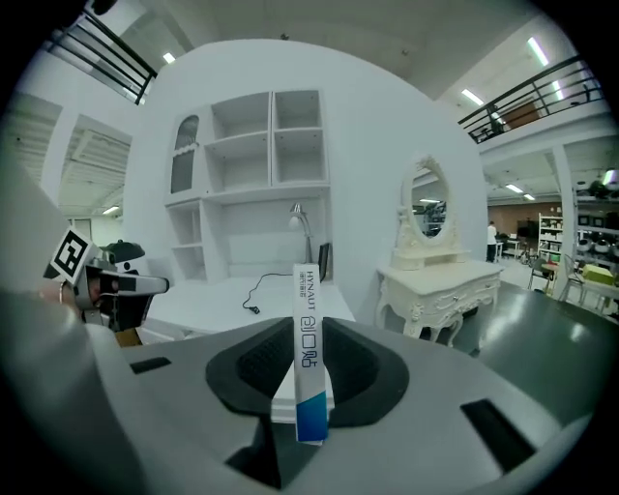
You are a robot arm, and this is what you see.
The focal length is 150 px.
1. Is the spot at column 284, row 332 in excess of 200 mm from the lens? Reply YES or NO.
NO
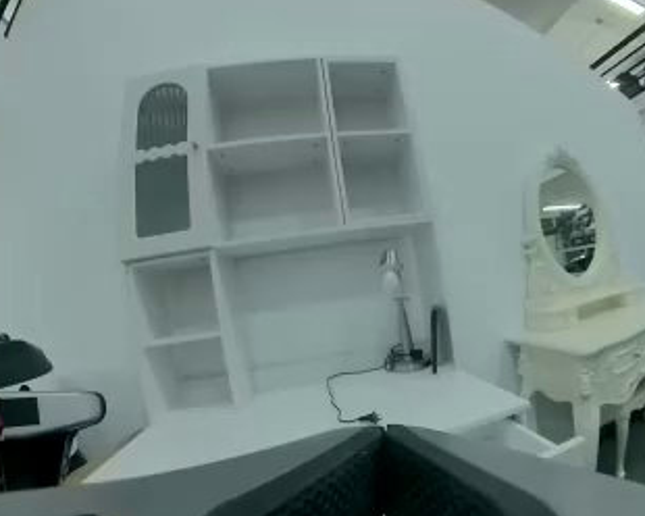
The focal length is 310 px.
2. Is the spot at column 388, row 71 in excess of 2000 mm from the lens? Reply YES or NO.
NO
